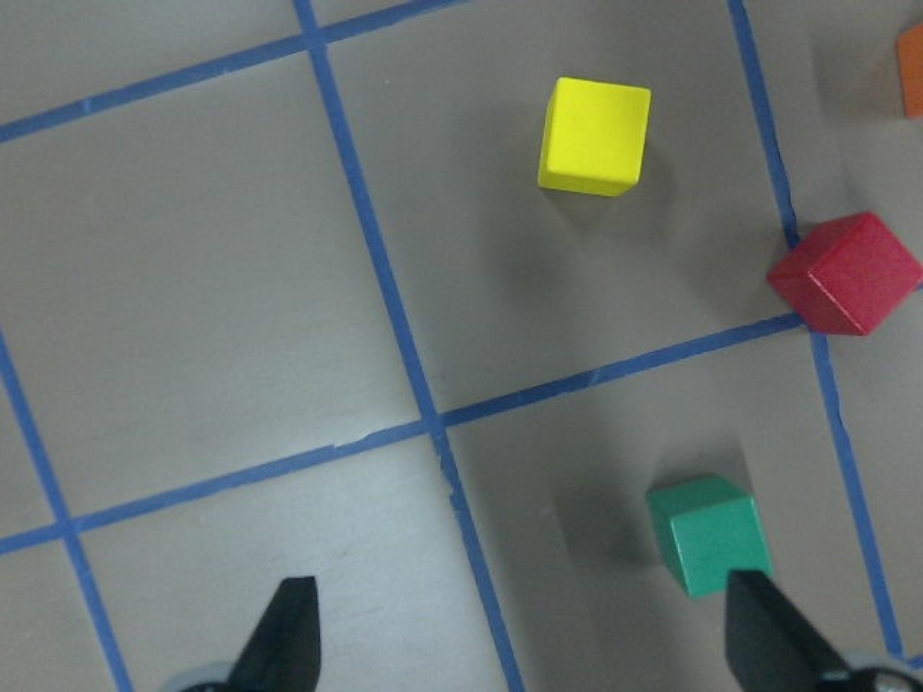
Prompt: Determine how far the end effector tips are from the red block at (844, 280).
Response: about 28.9cm

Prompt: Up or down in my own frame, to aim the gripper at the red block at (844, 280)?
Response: up

